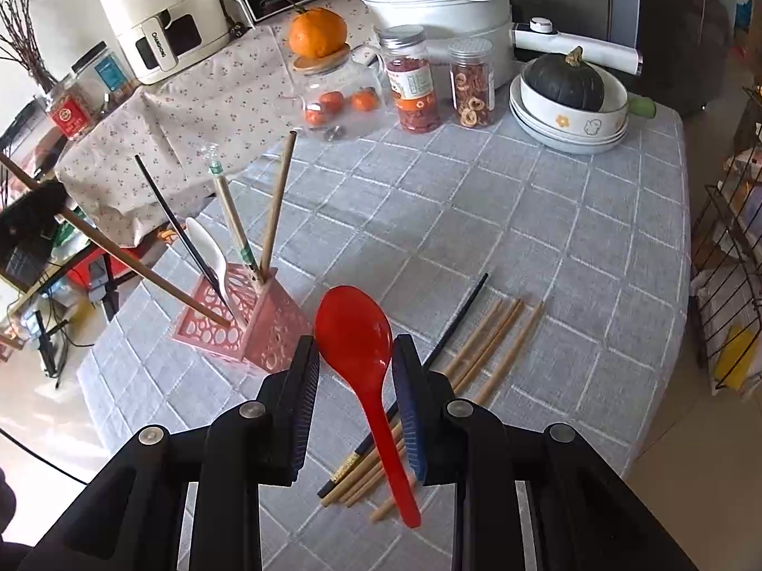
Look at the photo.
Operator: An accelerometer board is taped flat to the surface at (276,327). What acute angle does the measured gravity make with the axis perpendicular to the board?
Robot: 87°
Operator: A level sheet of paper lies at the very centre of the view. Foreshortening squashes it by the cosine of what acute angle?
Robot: 31°
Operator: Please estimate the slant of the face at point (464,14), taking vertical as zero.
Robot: 1°
